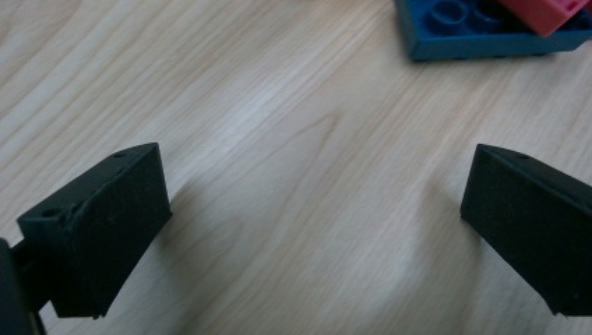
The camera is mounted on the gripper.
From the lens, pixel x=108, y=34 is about 0.119 m away.
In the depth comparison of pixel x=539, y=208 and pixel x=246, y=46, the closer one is pixel x=539, y=208.
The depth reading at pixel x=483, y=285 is 0.087 m.
